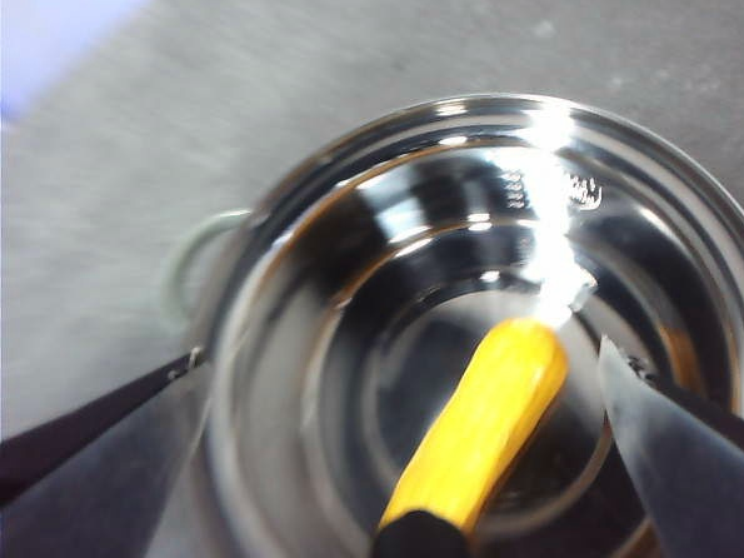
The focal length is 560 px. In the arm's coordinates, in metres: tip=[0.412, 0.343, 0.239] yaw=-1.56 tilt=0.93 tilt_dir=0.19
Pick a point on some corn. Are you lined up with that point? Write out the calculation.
Corn: pixel (482, 424)
Where the gripper would land if lowered vertically: (473, 465)
Gap right in the image ≈ 0.005 m
Gap up in the image ≈ 0.016 m
Image right, in the arm's axes = (cos(yaw), sin(yaw)) = (cos(-1.56), sin(-1.56)) = (0.011, -1.000)
Image up, in the arm's axes = (-sin(yaw), cos(yaw)) = (1.000, 0.011)
Move = gap right · image right + gap up · image up = 0.005 · (0.011, -1.000) + 0.016 · (1.000, 0.011) = (0.016, -0.005) m
Goal = tip + move = (0.412, 0.343) + (0.016, -0.005) = (0.428, 0.338) m
Length of the move = √(0.016² + (-0.005)²) = 0.017 m
Lined up (within 0.02 m)? 0.017 < 0.02, so yes
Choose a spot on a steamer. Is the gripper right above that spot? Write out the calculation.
Steamer: pixel (425, 320)
Where the gripper would land if lowered vertically: (473, 465)
Gap right in the image ≈ -0.029 m
Gap up in the image ≈ 0.089 m
Image right, in the arm's axes = (cos(yaw), sin(yaw)) = (cos(-1.56), sin(-1.56)) = (0.011, -1.000)
Image up, in the arm's axes = (-sin(yaw), cos(yaw)) = (1.000, 0.011)
Move = gap right · image right + gap up · image up = -0.029 · (0.011, -1.000) + 0.089 · (1.000, 0.011) = (0.089, 0.030) m
Goal = tip + move = (0.412, 0.343) + (0.089, 0.030) = (0.501, 0.373) m
Length of the move = √(0.089² + 0.030²) = 0.094 m
Lined up (within 0.02 m)? 0.094 ≥ 0.02, so no
